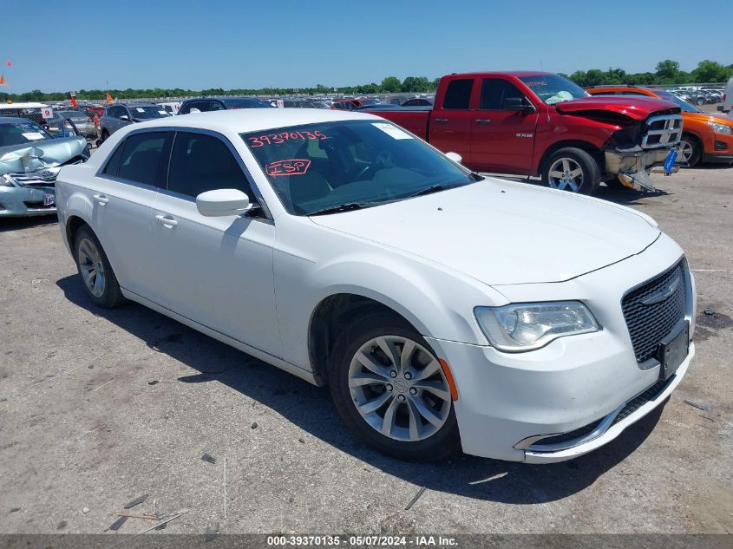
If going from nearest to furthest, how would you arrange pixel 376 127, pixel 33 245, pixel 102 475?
pixel 102 475, pixel 376 127, pixel 33 245

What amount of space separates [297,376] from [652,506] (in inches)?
81.3

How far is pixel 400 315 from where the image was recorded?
9.53 ft

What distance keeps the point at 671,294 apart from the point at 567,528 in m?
1.28

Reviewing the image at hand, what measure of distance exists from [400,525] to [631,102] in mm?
8263

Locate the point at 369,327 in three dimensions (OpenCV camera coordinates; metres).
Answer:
(0.01, 0.26, 3.02)

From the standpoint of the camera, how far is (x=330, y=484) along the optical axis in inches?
118

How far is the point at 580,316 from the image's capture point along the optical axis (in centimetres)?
270

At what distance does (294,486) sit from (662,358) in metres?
1.86

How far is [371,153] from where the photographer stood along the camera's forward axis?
163 inches

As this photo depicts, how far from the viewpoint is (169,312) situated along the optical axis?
14.5 feet

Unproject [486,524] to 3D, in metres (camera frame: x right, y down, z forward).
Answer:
(0.52, 1.09, 2.69)

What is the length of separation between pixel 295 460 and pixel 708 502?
6.41 ft

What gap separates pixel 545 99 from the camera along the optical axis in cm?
966

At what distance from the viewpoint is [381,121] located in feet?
15.3

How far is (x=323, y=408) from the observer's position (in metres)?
3.71

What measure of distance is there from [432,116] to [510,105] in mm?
1543

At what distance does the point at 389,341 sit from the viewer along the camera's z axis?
2.98 metres

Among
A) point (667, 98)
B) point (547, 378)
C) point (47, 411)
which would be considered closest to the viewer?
point (547, 378)

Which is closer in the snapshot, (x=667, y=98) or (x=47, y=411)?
(x=47, y=411)

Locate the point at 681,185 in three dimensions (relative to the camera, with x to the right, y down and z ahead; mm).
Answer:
(5590, -1586, 10914)

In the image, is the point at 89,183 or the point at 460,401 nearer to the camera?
the point at 460,401

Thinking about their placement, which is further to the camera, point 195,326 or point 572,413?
point 195,326
